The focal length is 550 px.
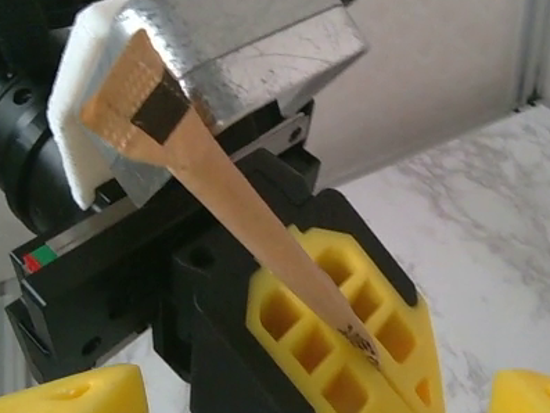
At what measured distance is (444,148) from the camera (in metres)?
0.75

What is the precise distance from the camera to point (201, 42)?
7.9cm

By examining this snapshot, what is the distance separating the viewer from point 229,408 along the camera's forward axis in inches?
5.40

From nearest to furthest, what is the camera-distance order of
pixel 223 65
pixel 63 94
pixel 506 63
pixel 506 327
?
1. pixel 223 65
2. pixel 63 94
3. pixel 506 327
4. pixel 506 63

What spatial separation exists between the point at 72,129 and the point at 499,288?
0.55m

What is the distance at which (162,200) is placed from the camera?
0.14m

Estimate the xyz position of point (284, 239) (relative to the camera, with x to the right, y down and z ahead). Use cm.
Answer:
(0.2, 0.6, 9.9)

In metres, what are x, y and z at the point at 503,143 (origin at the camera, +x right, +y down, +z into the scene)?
(0.317, -0.087, 0.734)

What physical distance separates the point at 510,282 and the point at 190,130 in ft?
1.90

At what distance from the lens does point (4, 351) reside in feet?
2.12

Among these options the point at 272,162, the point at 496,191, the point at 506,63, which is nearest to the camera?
the point at 272,162

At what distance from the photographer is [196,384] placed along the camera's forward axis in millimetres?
144

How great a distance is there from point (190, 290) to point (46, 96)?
3.17 inches

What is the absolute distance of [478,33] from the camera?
2.426 ft

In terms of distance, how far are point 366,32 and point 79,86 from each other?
626 millimetres

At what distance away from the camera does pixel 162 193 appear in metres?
0.14

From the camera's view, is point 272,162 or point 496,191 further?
point 496,191

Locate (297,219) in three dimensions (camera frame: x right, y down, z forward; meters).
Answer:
(0.006, 0.003, 0.144)

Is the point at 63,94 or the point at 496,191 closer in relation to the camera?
the point at 63,94

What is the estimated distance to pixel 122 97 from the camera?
71 millimetres

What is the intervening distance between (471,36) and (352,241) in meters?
0.69

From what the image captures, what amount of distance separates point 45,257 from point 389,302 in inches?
3.28
